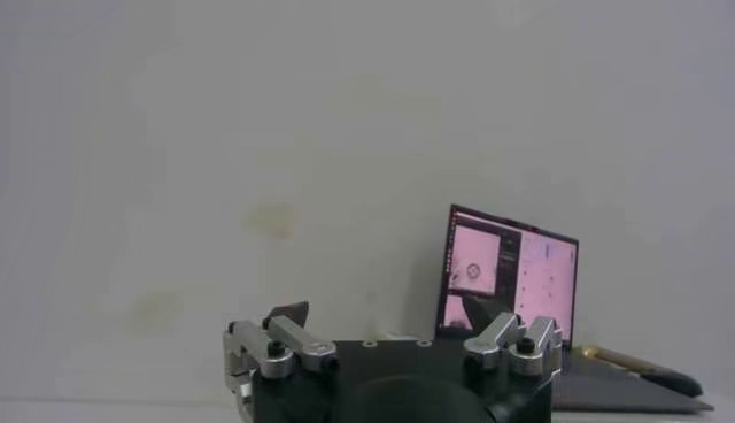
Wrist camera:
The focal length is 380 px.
depth of the spot at pixel (579, 337):
941 millimeters
the spot at pixel (30, 39) distance to camera:
552 millimeters
the spot at pixel (688, 358) depth:
1101 millimeters
dist the spot at pixel (650, 293) to the spot at pixel (621, 40):
696 millimeters
